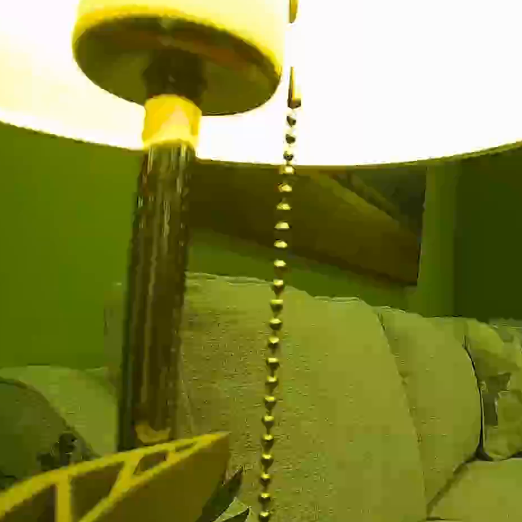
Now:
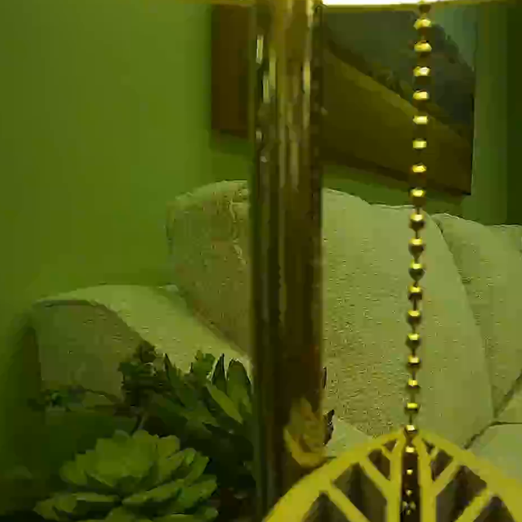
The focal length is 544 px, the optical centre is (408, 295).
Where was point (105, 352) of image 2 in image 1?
[29, 433]
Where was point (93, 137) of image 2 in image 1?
[41, 218]
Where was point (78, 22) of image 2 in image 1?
hidden
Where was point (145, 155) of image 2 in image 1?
[91, 238]
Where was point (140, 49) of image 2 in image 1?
hidden
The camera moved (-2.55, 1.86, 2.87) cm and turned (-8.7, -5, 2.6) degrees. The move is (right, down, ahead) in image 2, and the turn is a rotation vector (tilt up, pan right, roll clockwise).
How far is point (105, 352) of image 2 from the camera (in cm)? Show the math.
Match in image 1: (29, 433)
Lens distortion: too large to triangulate
Depth by eye ≈ 56.2 cm
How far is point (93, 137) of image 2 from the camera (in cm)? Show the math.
Match in image 1: (41, 218)
Lens distortion: too large to triangulate
Depth by eye ≈ 69.4 cm
